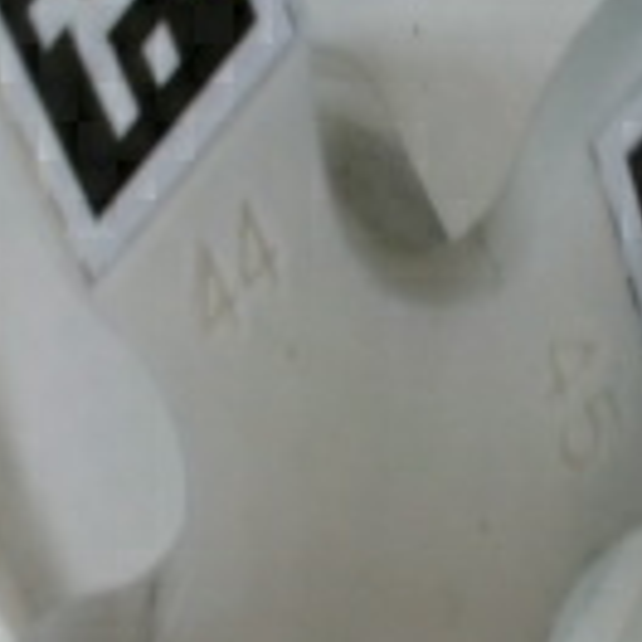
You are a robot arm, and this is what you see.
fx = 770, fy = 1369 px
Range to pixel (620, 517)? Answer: 82 mm
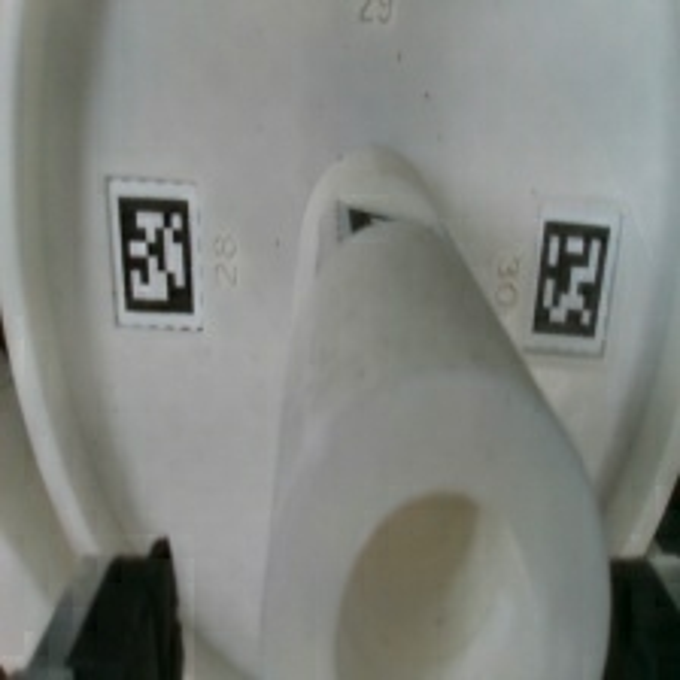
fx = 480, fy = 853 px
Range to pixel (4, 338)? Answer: 145 mm
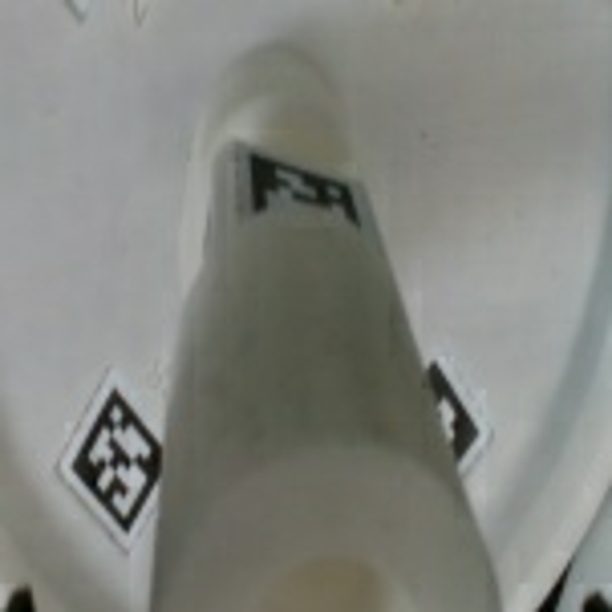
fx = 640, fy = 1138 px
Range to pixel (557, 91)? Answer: 165 mm
